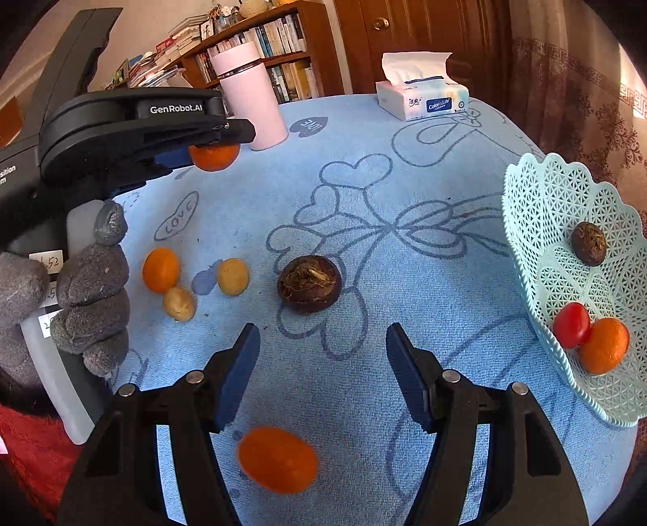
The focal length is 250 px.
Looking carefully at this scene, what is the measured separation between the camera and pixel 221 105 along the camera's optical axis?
0.09 meters

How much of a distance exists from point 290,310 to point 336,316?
1.27 inches

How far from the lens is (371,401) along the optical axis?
0.394 feet

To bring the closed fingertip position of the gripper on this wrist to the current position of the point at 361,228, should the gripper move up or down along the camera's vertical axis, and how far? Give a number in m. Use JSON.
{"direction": "up", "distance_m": 0.066}

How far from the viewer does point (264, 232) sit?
217mm

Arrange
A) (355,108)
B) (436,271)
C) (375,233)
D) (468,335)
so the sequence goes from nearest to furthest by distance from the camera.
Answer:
1. (468,335)
2. (436,271)
3. (375,233)
4. (355,108)

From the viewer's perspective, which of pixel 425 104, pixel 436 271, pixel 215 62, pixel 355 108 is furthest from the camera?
pixel 355 108

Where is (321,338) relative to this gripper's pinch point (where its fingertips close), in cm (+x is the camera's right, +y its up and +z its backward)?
(-0.1, -0.9, -2.0)

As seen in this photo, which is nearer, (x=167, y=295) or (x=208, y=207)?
(x=167, y=295)

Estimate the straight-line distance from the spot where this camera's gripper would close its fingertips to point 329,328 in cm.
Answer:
2.3

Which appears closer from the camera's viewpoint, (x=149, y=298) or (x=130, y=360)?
(x=130, y=360)

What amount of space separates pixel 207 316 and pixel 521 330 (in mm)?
225

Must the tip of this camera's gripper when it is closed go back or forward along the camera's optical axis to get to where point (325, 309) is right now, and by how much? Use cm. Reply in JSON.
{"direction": "forward", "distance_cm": 3.1}

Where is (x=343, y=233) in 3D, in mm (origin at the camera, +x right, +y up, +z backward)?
(17, 25, -195)

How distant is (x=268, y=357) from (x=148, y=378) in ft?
0.36

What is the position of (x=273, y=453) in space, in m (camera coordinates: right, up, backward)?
(-0.021, -0.085, -0.087)

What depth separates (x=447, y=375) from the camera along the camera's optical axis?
0.07 metres

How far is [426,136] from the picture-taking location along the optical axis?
0.26m

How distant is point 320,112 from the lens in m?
0.37

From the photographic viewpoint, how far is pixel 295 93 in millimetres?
999

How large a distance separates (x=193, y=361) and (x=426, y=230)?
20.2 centimetres

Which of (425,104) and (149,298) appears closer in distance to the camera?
(149,298)

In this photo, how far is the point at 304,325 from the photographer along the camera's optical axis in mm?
157

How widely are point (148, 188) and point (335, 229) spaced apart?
370mm

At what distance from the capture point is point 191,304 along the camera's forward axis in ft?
0.58

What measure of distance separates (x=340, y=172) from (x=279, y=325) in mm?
165

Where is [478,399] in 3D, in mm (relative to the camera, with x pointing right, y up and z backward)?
(49, -42, -58)
